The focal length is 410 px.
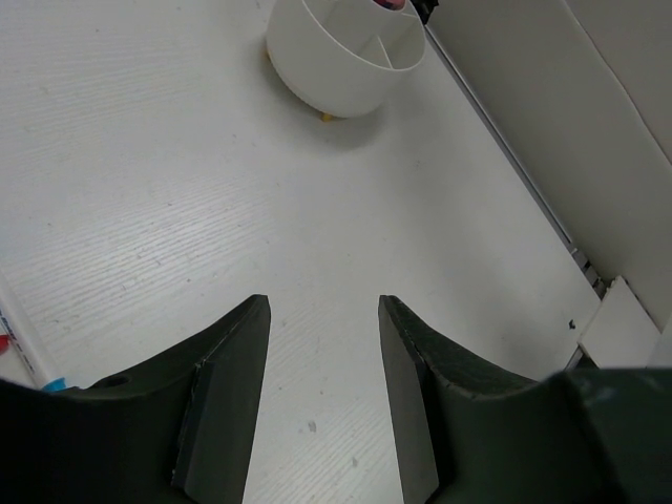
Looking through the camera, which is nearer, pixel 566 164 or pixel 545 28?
pixel 545 28

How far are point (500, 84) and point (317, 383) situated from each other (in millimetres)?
545

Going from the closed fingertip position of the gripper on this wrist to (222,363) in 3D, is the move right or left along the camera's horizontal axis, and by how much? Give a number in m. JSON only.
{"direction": "left", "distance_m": 0.020}

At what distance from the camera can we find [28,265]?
262 mm

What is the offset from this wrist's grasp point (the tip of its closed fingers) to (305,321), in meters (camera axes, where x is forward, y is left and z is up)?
(0.197, 0.023, -0.038)

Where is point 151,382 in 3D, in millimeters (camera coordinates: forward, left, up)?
(72, 33, -22)

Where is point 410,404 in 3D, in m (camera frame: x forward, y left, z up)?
(0.085, -0.015, -0.031)

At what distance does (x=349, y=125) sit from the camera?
17.98 inches

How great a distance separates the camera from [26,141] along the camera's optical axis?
28.7 centimetres

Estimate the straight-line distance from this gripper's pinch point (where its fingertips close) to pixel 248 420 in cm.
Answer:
4.9

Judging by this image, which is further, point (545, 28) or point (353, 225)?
point (545, 28)

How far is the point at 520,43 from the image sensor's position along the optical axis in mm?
587

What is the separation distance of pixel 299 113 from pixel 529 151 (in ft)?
1.33

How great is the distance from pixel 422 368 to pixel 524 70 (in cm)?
65.0

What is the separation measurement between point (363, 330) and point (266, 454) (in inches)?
5.22

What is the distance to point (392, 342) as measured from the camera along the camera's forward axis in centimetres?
11.2

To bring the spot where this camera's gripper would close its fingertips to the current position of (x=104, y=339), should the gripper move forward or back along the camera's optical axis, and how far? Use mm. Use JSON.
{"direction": "forward", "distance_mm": 119}

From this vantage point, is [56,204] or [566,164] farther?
[566,164]

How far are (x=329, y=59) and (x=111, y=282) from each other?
9.94 inches

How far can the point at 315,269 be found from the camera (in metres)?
0.37

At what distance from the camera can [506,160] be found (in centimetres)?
59.7

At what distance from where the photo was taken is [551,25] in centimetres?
55.2

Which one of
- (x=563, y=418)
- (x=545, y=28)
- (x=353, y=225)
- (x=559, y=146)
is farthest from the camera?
(x=559, y=146)

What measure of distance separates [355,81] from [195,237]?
0.651 feet

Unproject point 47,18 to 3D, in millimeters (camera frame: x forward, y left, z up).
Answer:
(326, 233, 192)

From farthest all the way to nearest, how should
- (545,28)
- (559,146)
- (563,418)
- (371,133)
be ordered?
(559,146) → (545,28) → (371,133) → (563,418)

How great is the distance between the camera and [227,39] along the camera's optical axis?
1.350ft
